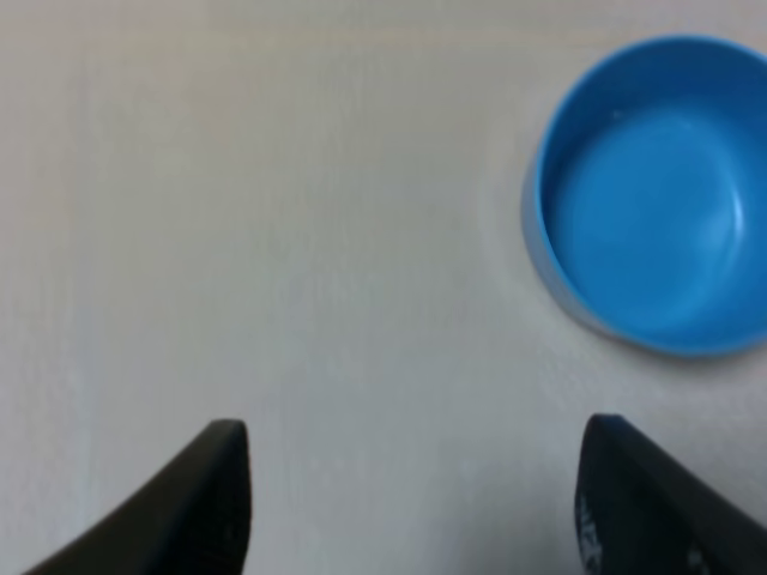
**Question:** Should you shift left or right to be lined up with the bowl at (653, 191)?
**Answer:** right

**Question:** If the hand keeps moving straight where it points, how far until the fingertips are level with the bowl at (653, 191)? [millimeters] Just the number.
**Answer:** 199

